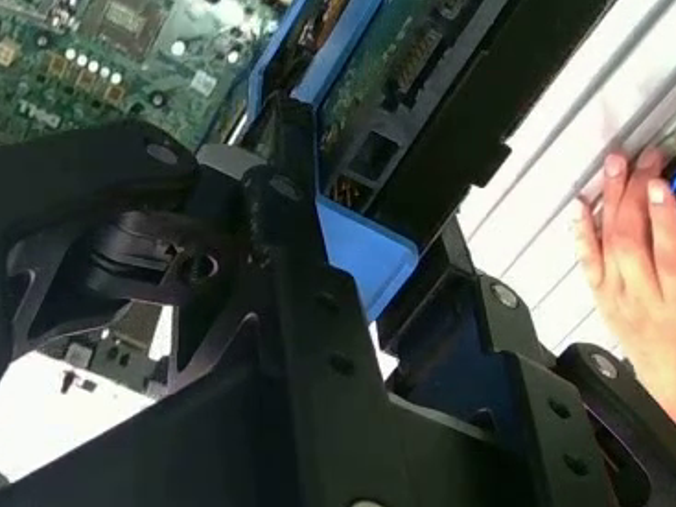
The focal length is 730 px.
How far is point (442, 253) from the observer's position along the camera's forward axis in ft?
0.447

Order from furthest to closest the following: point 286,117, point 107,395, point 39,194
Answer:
point 107,395 → point 286,117 → point 39,194

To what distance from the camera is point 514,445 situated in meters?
0.091

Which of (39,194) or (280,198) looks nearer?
(39,194)

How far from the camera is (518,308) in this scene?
0.414 ft

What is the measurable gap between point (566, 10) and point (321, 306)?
2.48 inches

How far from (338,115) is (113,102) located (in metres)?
0.335

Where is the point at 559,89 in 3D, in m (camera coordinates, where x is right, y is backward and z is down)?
(0.140, -0.465, -0.104)

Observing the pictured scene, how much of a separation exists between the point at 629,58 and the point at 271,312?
433mm

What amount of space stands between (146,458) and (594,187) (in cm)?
48.0

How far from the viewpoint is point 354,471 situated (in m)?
0.069

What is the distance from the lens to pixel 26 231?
0.269 feet

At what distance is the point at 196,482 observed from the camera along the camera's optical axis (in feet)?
0.228

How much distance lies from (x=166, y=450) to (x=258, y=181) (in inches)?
2.03

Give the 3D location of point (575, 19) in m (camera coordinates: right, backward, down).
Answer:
(0.037, -0.114, -0.037)

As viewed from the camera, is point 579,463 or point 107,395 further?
point 107,395

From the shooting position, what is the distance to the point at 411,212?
0.435 ft

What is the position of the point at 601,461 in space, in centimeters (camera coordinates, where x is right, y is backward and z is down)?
(3.1, -8.9, 2.5)

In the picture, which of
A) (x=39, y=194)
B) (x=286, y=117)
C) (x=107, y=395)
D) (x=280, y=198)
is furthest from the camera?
(x=107, y=395)

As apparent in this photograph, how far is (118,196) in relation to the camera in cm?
9.5

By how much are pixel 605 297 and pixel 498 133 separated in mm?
430

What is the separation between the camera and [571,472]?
0.085m

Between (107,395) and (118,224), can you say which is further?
(107,395)
